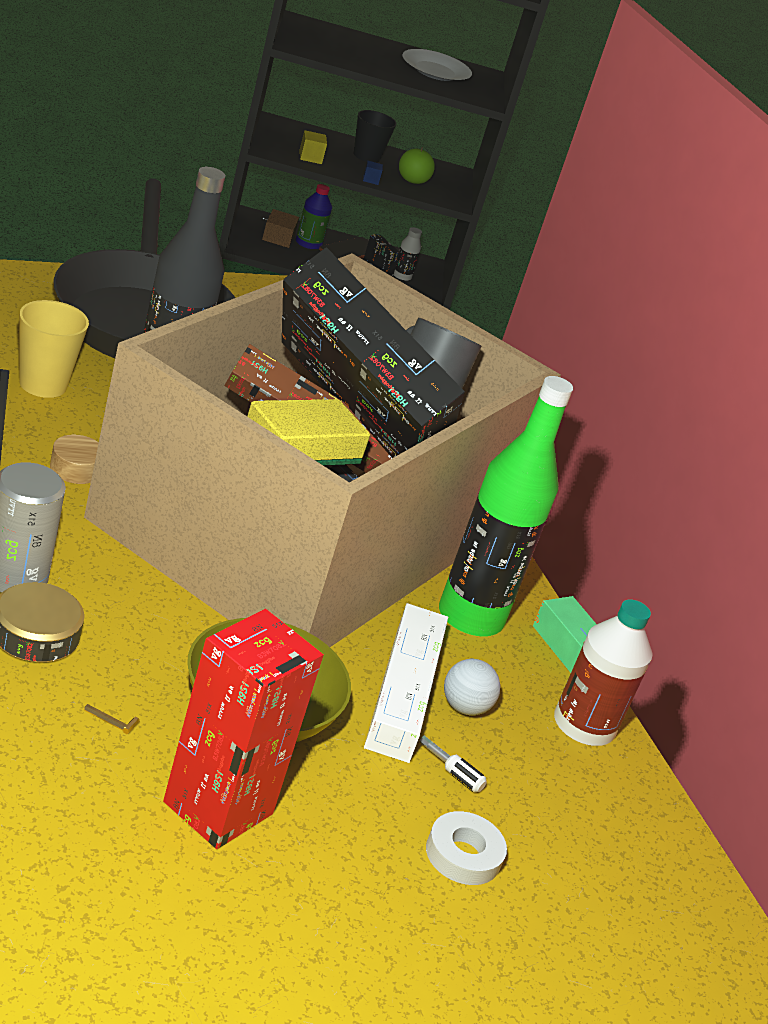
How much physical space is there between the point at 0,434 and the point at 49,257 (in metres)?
1.840

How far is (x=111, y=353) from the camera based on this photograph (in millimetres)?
2025

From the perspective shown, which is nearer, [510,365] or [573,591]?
[510,365]

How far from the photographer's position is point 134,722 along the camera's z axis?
1.520 metres

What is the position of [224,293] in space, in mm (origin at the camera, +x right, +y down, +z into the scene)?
(-209, -287, 2156)

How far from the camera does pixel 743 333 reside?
6.640 feet

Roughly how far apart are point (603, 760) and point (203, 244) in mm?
721

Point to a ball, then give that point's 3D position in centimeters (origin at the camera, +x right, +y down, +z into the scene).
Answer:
[472, 687], at (8.8, 17.4, 162.6)

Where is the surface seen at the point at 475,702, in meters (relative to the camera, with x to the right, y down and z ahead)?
(0.091, 0.189, 1.629)

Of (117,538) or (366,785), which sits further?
(117,538)

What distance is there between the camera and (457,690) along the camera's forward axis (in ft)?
5.350

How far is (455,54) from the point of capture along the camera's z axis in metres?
5.355

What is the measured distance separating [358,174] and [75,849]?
2.548 m

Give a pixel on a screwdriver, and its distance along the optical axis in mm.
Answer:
[458, 767], 1570 mm

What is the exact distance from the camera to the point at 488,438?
1747 millimetres

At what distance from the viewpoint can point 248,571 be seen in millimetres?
1643

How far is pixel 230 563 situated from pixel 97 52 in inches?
128.87

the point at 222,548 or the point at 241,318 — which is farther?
the point at 241,318

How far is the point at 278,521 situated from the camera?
159.5 cm
